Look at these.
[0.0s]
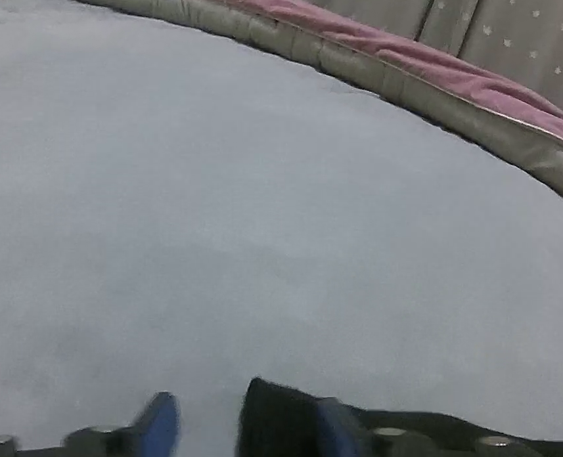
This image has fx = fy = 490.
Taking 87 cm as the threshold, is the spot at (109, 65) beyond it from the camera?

no

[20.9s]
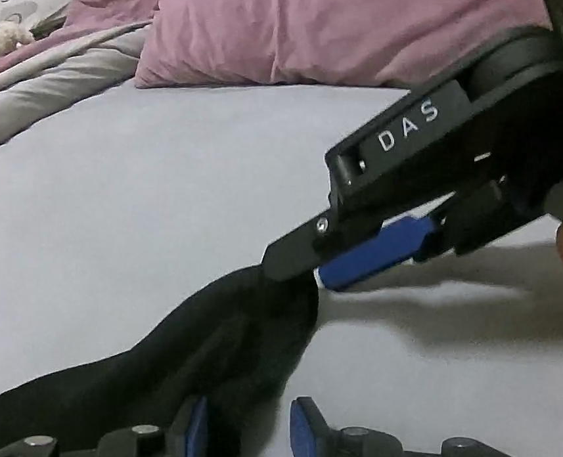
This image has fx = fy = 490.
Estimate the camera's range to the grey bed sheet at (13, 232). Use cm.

roughly 36.4 cm

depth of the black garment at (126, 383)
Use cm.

roughly 17.0 cm

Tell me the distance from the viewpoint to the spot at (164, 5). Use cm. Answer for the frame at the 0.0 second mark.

roughly 83.9 cm

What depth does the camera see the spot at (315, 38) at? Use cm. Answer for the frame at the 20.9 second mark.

roughly 47.9 cm

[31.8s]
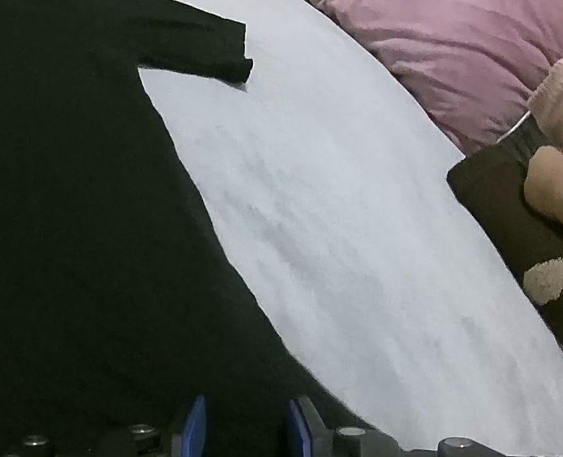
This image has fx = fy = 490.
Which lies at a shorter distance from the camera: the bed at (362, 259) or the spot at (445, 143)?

the bed at (362, 259)

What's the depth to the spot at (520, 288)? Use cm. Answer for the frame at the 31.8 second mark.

roughly 39.2 cm

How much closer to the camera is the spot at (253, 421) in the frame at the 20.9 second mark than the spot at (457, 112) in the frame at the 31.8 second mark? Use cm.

39.3 cm

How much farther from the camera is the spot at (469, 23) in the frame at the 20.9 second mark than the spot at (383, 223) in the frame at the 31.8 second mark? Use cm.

5.5 cm

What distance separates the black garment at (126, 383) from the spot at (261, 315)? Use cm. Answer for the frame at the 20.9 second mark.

roughly 6.5 cm

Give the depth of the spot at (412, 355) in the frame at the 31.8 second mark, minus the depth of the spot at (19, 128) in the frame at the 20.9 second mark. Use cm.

-42.7 cm

